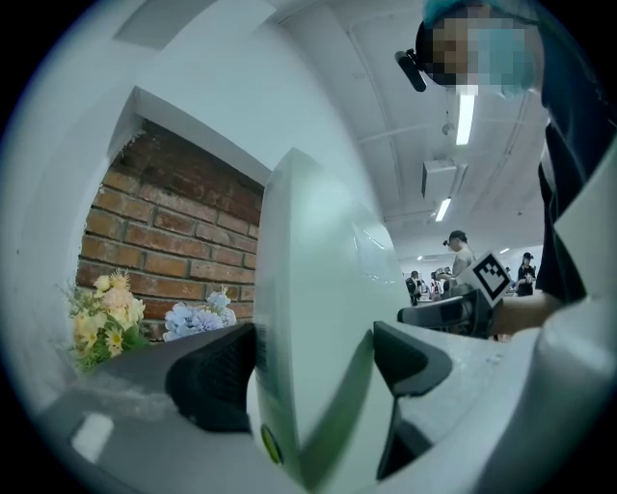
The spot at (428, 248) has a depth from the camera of 340.8 cm.
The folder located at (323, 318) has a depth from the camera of 7.3 cm.
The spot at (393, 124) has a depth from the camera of 142.3 cm.
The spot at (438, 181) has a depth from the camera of 183.3 cm.
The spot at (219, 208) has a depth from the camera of 41.8 cm.
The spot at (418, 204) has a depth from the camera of 295.9 cm.
